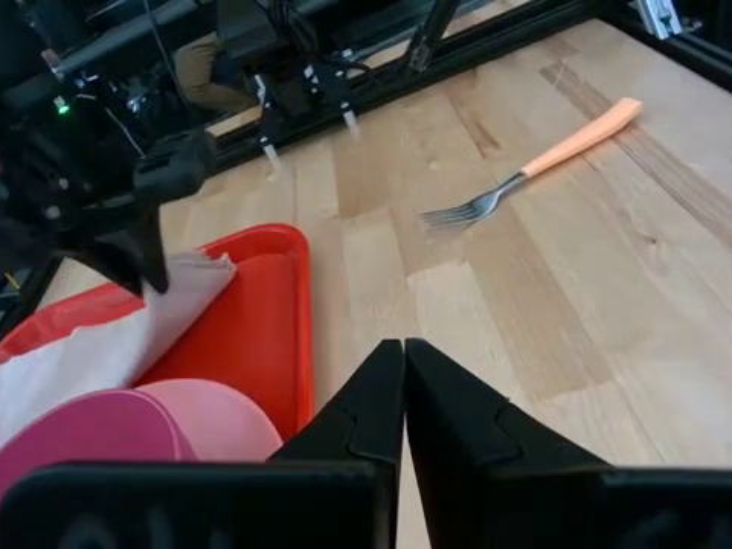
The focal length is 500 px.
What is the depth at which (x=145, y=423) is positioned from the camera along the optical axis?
10.43 inches

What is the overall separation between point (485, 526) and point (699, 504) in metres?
0.028

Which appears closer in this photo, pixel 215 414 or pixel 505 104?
pixel 215 414

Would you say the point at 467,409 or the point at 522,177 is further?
the point at 522,177

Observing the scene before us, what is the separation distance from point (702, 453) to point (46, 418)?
0.341m

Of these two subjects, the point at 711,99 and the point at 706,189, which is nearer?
the point at 706,189

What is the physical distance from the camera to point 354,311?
373 millimetres

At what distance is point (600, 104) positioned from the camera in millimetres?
449

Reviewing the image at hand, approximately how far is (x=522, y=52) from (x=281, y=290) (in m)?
0.400

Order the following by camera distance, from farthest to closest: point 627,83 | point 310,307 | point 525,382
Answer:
point 627,83 > point 310,307 > point 525,382

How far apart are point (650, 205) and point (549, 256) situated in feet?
0.255

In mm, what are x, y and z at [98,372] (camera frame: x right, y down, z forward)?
(-217, 80, 388)

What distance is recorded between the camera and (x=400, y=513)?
0.253 metres

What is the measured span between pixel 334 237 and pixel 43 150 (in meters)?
0.243

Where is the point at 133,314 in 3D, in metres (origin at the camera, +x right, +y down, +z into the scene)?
(-0.185, 0.032, 0.382)

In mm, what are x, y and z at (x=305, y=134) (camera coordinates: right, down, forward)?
(-76, -174, 616)

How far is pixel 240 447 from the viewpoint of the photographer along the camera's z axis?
0.303 meters

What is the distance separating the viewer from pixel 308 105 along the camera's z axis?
0.609 meters

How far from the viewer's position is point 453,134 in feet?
1.646

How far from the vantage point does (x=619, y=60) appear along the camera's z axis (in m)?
0.490

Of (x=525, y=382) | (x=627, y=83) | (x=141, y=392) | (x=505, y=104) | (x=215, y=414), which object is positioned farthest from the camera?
(x=505, y=104)

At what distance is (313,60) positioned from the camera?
588 millimetres

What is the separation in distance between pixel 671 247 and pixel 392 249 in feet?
0.634
